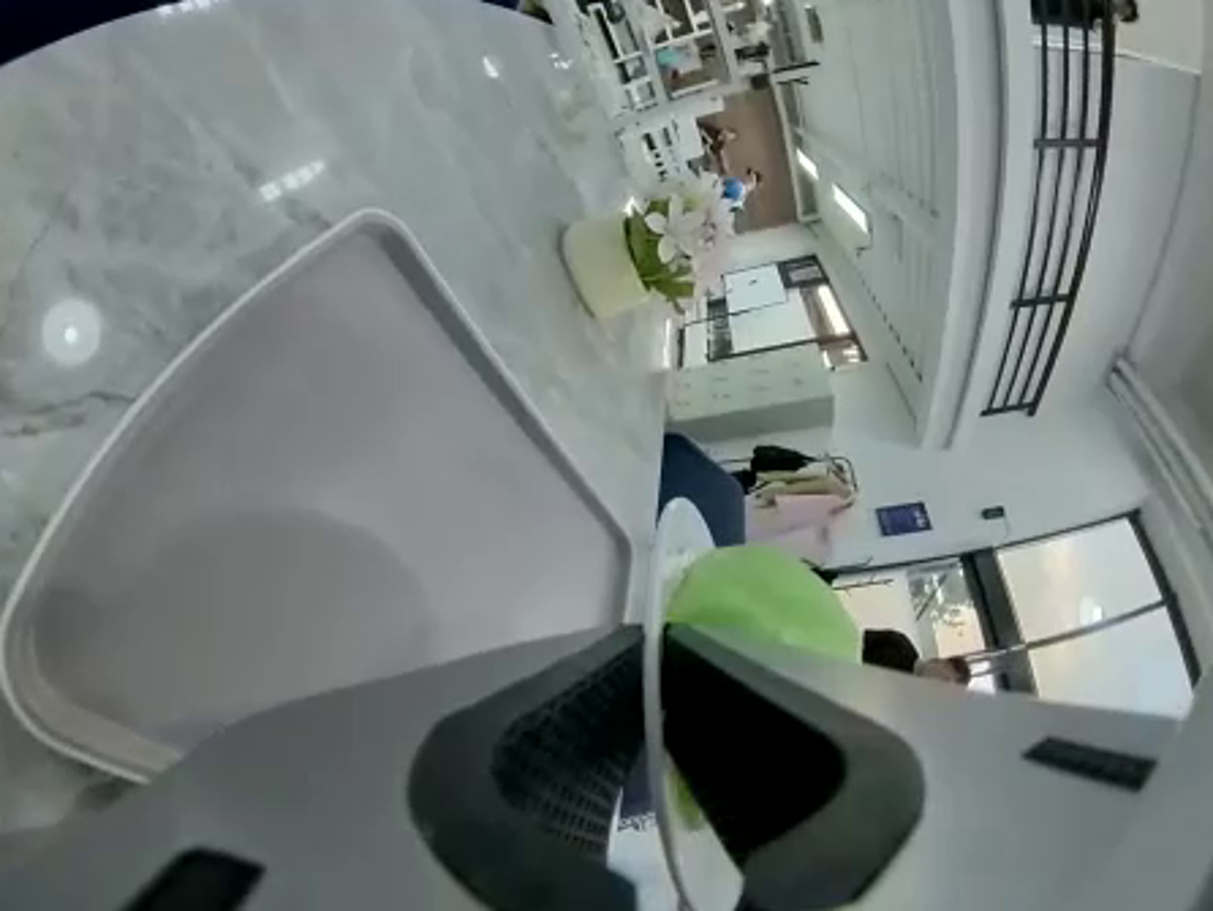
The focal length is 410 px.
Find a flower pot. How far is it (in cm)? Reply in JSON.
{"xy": [596, 256], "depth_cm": 45.1}
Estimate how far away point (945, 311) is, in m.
2.591
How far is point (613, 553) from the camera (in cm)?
42.4
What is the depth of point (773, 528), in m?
3.033
